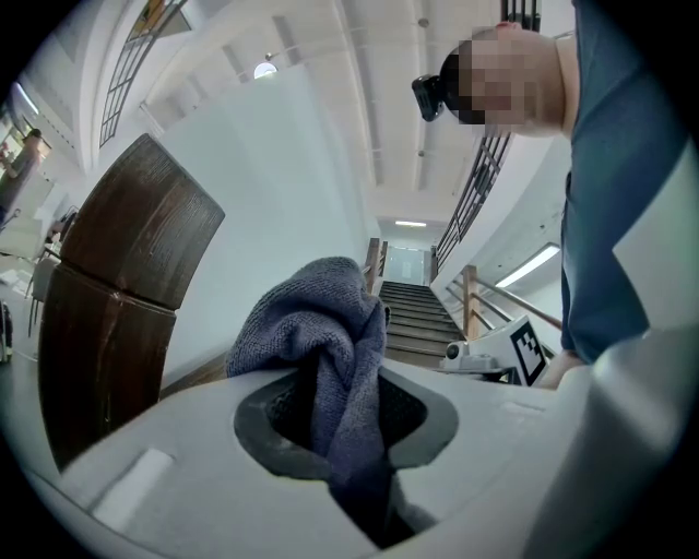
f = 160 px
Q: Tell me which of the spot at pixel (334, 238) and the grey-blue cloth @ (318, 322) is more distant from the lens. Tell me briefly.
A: Probably the spot at pixel (334, 238).
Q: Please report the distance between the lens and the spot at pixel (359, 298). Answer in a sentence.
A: I'd say 90 mm.
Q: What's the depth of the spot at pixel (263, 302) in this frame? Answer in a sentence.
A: It's 87 mm away.
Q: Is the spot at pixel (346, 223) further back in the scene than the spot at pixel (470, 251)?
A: no
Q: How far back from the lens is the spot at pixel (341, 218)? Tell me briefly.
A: 1142 mm from the camera.
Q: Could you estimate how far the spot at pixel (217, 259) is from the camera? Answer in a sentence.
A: The spot at pixel (217, 259) sits about 331 mm away.
